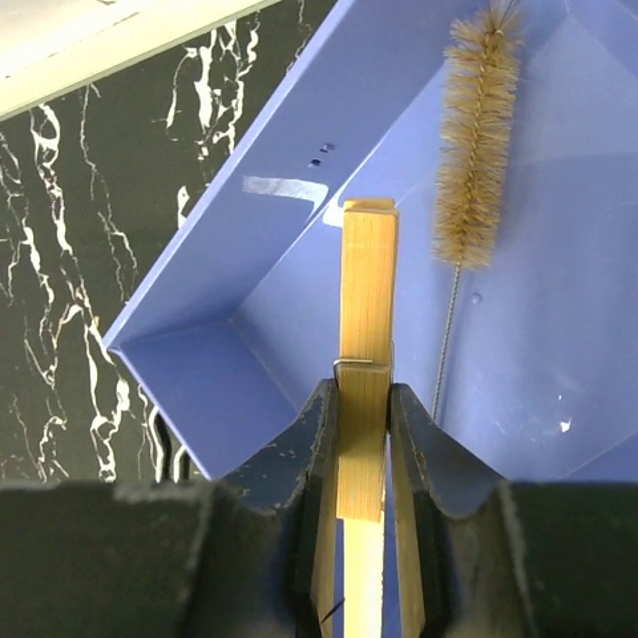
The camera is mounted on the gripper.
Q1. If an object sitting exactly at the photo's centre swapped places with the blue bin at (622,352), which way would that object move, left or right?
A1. right

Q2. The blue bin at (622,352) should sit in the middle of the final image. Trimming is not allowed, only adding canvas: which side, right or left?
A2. right

